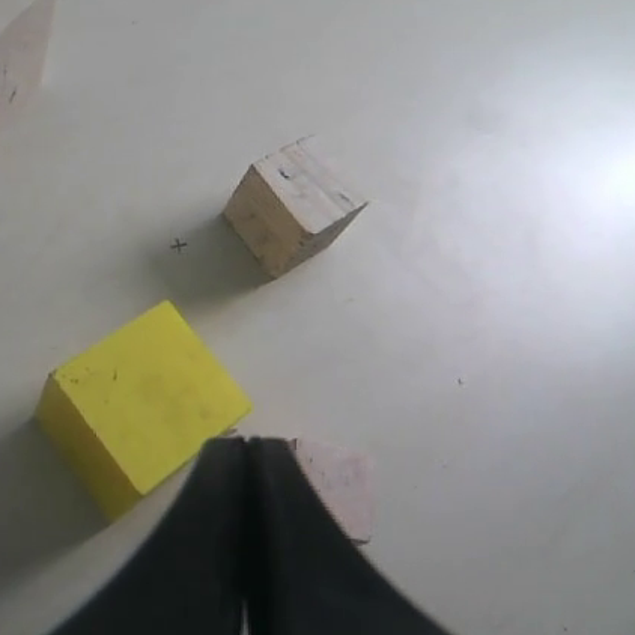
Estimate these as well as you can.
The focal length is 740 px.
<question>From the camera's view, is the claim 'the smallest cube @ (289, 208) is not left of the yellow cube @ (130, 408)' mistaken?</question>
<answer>no</answer>
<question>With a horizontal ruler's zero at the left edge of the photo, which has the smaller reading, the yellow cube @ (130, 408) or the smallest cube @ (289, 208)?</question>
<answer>the yellow cube</answer>
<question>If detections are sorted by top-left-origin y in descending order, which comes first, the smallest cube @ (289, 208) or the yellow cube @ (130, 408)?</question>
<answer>the yellow cube</answer>
